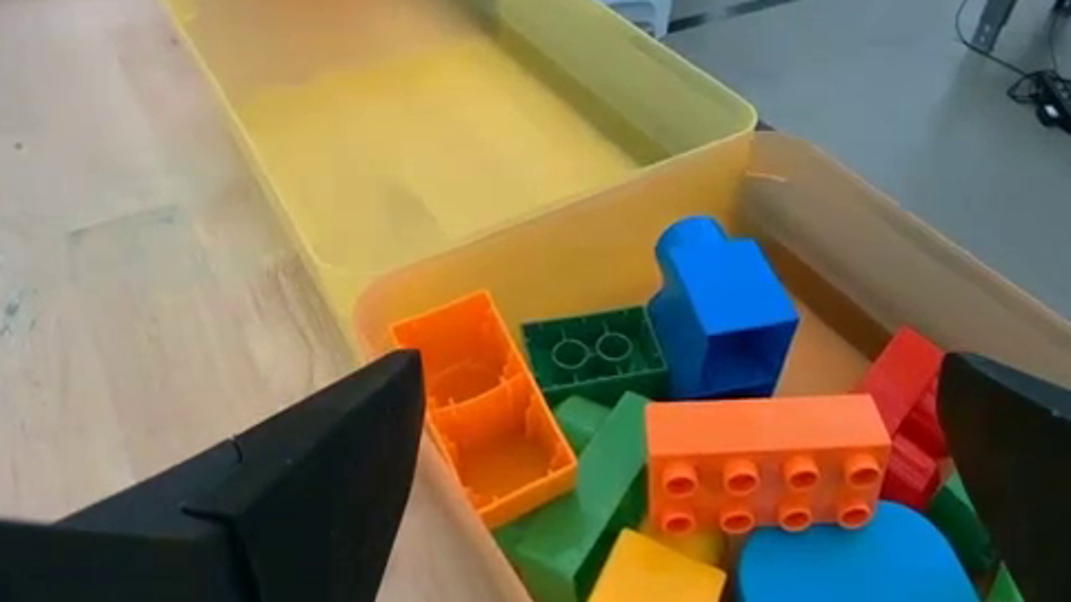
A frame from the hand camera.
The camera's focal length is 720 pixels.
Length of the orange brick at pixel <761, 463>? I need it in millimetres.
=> 63 millimetres
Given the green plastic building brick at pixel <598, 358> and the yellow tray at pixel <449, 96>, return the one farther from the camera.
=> the yellow tray
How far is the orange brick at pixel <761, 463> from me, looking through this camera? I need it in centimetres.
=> 18.8 centimetres
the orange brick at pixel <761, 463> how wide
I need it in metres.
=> 0.035 metres
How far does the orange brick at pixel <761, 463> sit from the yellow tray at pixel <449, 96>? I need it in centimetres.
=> 30.0 centimetres
